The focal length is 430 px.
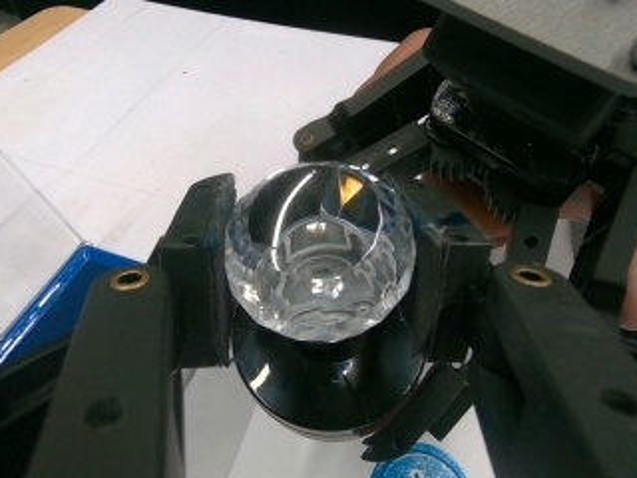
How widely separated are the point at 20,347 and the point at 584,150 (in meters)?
0.24

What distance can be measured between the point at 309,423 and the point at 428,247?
0.05 metres

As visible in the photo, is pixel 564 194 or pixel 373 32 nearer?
pixel 564 194

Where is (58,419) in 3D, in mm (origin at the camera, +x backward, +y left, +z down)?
(-48, 30, 21)

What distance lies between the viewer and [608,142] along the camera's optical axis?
0.414ft

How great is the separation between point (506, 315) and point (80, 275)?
223 millimetres

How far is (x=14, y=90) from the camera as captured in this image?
0.36 metres

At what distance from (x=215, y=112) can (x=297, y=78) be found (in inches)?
3.54

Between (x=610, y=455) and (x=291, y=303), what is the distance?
0.169 feet

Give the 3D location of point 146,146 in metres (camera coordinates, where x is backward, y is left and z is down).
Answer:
(-0.325, 0.133, -0.072)

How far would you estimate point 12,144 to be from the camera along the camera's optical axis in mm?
317

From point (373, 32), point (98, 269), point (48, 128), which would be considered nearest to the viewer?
point (98, 269)

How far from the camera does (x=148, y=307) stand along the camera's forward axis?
6.8 centimetres

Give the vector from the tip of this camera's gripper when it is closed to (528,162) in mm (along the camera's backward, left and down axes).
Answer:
(-21, -63, -18)

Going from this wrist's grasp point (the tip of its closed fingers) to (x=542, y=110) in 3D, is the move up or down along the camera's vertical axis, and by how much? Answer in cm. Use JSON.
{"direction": "up", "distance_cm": 2.4}

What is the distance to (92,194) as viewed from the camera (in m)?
0.29

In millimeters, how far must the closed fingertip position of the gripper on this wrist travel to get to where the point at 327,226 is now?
20

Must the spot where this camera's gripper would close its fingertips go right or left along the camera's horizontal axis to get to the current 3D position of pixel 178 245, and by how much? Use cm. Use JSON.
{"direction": "left", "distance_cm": 2.2}

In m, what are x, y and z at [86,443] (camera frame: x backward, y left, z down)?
(-0.046, 0.026, 0.023)

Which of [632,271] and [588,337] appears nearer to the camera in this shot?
[588,337]

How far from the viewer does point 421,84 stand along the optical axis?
155mm

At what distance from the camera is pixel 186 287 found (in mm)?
80

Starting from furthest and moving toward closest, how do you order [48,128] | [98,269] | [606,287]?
[48,128]
[98,269]
[606,287]

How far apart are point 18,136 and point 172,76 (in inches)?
5.52

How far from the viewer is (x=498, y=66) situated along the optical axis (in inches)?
4.01

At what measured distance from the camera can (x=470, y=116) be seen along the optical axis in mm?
135
